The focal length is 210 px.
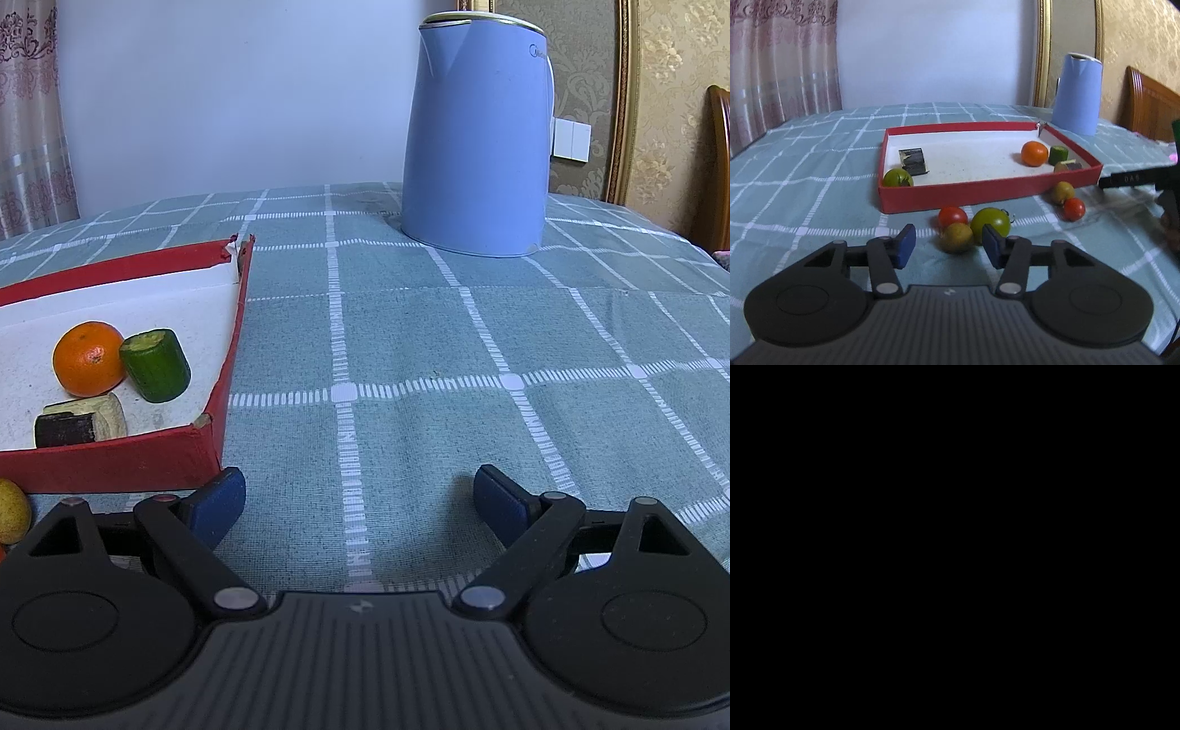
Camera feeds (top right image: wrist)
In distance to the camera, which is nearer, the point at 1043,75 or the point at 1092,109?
the point at 1092,109

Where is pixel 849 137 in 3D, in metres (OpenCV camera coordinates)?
(-0.211, -0.085, 0.403)

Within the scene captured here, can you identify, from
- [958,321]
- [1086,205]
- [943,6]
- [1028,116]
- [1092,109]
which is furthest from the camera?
[943,6]

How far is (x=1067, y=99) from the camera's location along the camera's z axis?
490 millimetres

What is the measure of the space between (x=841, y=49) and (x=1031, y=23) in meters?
1.171

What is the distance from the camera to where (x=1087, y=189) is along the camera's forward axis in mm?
261

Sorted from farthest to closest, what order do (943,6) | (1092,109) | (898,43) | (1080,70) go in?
(898,43), (943,6), (1092,109), (1080,70)

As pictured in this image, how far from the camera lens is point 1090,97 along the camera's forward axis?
0.452m

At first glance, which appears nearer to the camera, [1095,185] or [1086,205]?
[1086,205]

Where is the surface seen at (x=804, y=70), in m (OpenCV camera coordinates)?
(-0.849, -0.630, 0.883)

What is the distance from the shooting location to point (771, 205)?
0.201 m

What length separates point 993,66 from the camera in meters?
1.035

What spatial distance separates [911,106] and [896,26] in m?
0.749

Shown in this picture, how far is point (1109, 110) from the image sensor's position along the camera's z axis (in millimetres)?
967

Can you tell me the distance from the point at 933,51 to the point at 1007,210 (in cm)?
111.1

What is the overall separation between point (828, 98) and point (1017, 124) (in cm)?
128.8

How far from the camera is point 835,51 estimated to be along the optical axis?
1.031m

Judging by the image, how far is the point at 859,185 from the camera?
0.254m

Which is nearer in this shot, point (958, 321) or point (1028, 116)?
point (958, 321)

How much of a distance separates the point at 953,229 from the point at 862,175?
17.2cm

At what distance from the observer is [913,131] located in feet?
1.179

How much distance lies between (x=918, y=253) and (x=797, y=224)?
5.56 inches

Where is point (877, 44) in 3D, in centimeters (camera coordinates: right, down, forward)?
(-43.2, -80.0, 101.9)
